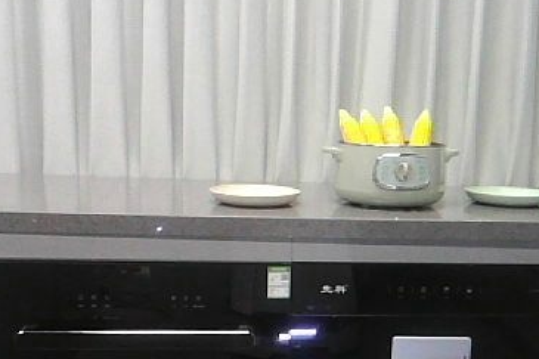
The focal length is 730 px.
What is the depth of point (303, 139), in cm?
200.9
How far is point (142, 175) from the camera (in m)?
2.00
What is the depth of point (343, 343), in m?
1.48
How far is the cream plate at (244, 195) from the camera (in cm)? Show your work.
Real size ≈ 17.9 cm
Edges: (213, 195), (299, 195)
Apparent size = 299 - 213 = 86 px
Distance = focal length * real size / apparent size = 730 * 17.9 / 86 = 151.9 cm
